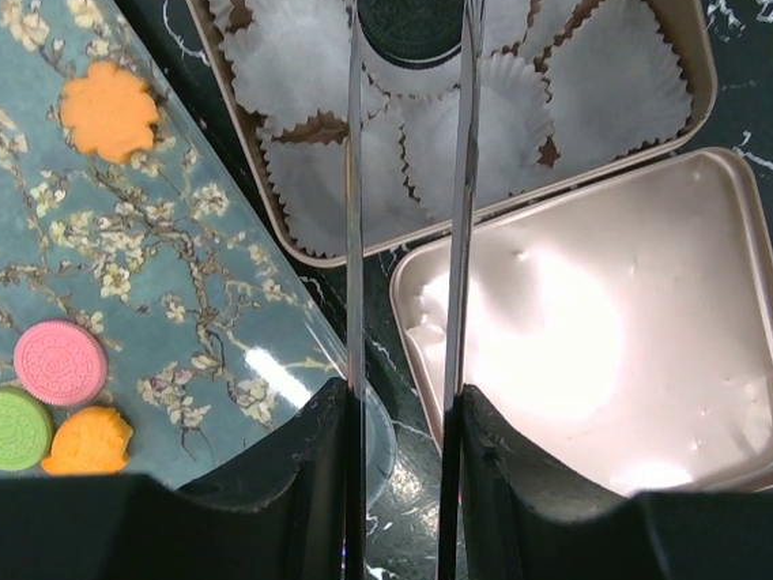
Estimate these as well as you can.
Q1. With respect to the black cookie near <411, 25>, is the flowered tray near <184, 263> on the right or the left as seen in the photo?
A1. Left.

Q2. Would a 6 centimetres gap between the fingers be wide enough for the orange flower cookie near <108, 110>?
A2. Yes.

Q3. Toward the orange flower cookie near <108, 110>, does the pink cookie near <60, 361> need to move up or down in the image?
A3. Up.

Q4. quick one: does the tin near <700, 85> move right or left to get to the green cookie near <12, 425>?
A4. Left.

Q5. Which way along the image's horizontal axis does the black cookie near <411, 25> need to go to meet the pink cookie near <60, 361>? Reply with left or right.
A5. Left.

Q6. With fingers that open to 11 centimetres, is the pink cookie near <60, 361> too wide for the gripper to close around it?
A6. No.

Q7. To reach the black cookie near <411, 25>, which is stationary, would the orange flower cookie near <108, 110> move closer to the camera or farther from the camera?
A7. Closer.

